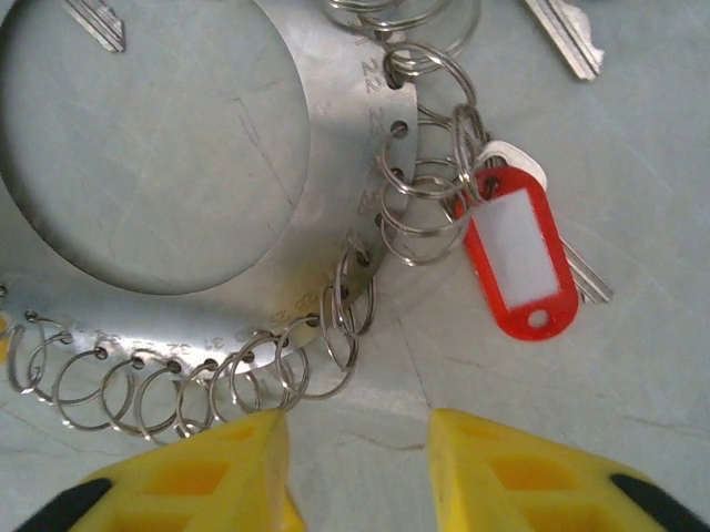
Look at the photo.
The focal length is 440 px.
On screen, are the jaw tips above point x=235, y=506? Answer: yep
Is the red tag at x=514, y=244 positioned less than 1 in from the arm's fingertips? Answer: nope
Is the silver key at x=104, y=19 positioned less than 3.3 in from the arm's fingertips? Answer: nope
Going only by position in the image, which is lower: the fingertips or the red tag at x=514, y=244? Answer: the fingertips
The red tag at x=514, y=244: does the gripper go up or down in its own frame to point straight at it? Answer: up
